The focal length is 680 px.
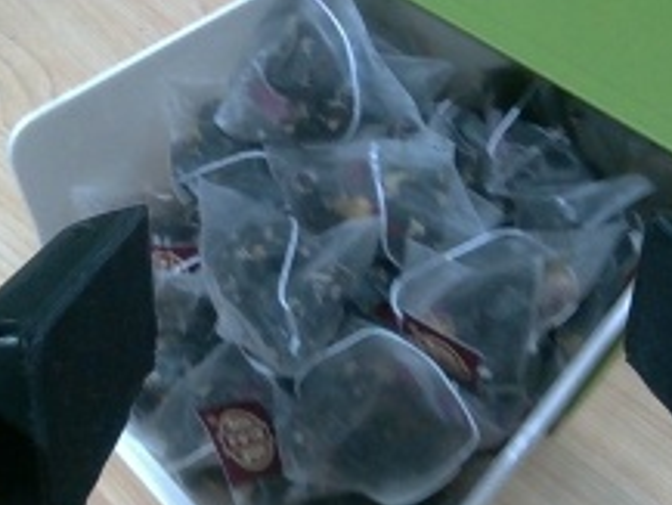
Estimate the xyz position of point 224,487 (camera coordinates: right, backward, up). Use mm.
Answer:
(-27, -166, -57)

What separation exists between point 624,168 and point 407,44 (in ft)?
0.233

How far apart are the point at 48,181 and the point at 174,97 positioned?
0.042m

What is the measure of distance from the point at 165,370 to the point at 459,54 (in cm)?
11.6

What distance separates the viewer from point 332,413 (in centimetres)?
15.2

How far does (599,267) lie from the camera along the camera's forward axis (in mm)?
153

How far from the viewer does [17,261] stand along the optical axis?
0.890ft

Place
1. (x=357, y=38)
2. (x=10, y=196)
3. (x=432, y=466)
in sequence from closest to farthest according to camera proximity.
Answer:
(x=432, y=466) → (x=357, y=38) → (x=10, y=196)

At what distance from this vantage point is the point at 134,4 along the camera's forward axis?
387 millimetres

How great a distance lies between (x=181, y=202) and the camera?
0.191 meters

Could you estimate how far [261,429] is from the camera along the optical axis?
0.162 m

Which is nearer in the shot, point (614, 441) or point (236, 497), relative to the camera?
point (236, 497)

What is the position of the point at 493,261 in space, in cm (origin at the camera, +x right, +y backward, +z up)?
(3.5, -15.2, -0.2)

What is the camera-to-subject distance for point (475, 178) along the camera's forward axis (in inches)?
6.94

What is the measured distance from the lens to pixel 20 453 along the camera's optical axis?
66 millimetres

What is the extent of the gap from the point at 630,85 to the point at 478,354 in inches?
2.99

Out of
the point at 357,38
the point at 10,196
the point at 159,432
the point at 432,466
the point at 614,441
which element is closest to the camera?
the point at 432,466

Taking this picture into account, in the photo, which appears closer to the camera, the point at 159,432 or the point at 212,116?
the point at 159,432

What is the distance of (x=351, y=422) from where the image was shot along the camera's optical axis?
15.0 cm

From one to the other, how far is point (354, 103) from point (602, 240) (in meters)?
0.071

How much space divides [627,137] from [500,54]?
0.037 metres

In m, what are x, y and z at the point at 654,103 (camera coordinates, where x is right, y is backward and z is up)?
(0.074, -0.156, 0.035)
